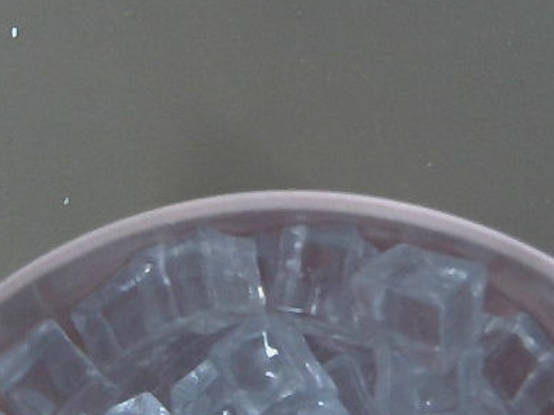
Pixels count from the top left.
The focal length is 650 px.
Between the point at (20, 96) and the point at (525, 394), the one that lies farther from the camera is the point at (20, 96).
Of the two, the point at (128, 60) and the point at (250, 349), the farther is the point at (128, 60).
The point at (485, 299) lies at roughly 15.9 cm from the camera.
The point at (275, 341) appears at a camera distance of 15.3 cm.
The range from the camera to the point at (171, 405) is 15.8 cm.
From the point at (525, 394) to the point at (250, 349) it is 7.0 cm.
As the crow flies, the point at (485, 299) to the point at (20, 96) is 16.4 cm.
